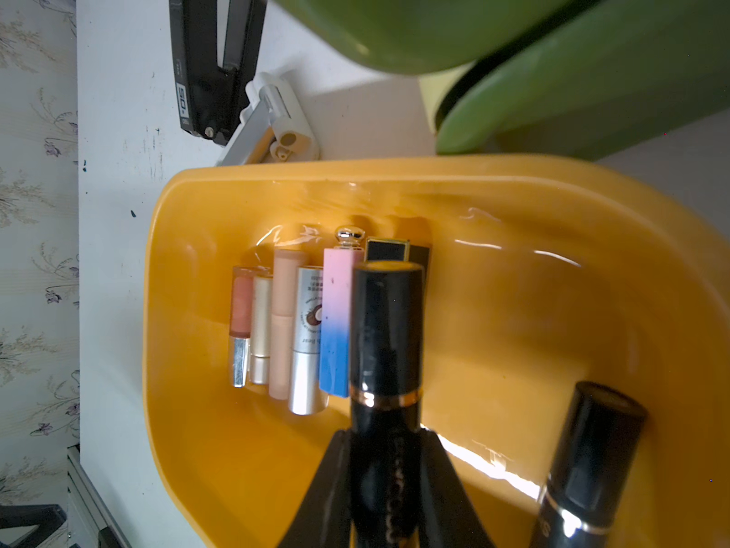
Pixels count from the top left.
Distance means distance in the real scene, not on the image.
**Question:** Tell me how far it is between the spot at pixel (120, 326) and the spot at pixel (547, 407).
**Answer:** about 0.478 m

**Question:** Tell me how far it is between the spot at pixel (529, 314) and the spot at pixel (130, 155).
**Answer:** about 0.444 m

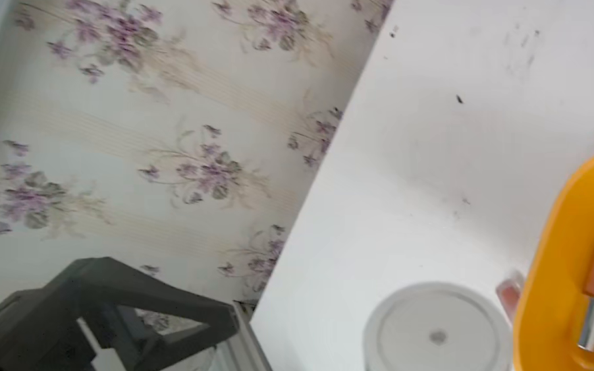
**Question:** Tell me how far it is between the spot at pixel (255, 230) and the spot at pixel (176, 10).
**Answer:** about 0.316 m

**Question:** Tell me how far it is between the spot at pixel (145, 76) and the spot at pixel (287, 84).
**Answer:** about 0.184 m

